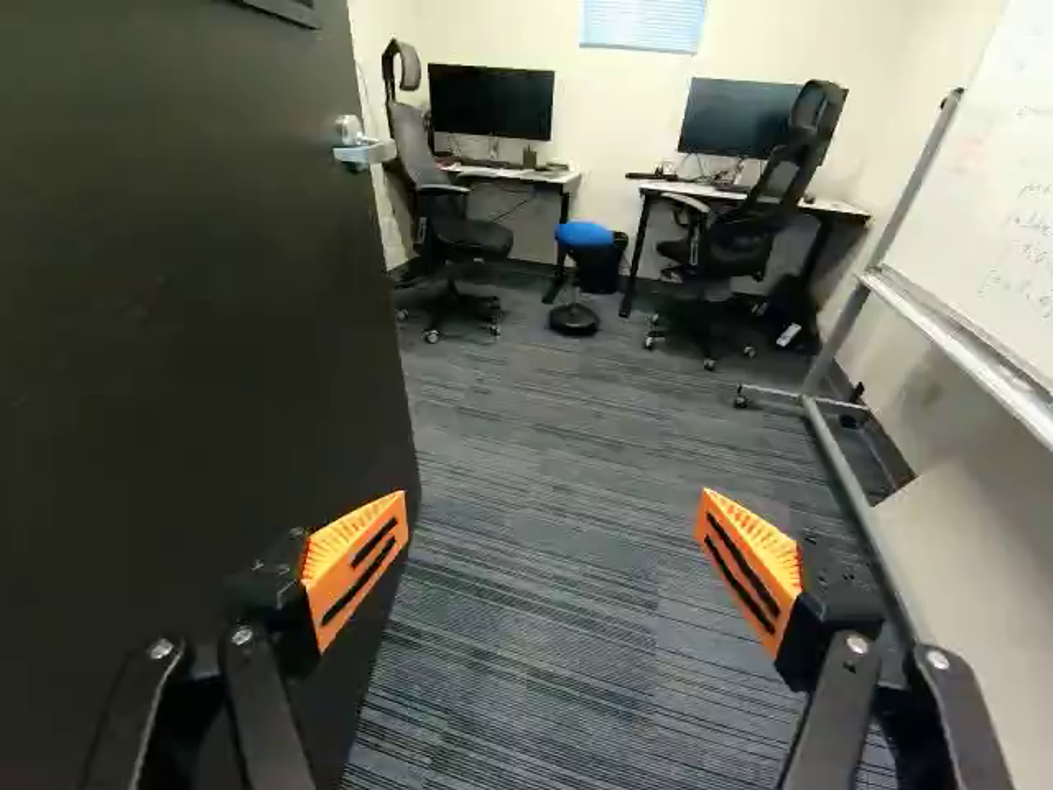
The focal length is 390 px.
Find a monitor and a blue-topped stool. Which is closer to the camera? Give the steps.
Monitor: at (502, 102), depth: about 243.7 cm
Blue-topped stool: at (601, 242), depth: about 207.1 cm
Compare the depths: 207.1 < 243.7
Closer to the camera: blue-topped stool
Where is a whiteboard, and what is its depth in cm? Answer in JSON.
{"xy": [974, 242], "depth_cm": 101.3}
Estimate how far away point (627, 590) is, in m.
1.12
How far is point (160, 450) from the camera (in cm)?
34.2
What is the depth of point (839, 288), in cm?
223.9
